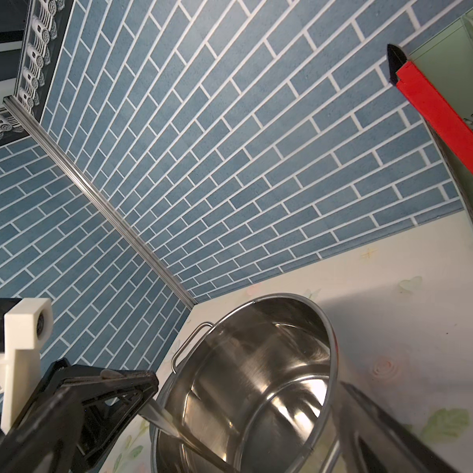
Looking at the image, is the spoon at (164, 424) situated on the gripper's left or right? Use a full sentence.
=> Compared with the jaws, the spoon at (164, 424) is off to the left.
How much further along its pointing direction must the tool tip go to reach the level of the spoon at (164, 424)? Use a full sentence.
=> Along where the gripper points, the separation between its tips and the spoon at (164, 424) is 10.0 centimetres.
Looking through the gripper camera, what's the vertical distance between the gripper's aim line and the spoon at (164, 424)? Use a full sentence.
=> In the end effector frame, the vertical misalignment between the approach axis and the spoon at (164, 424) is 17.9 centimetres down.
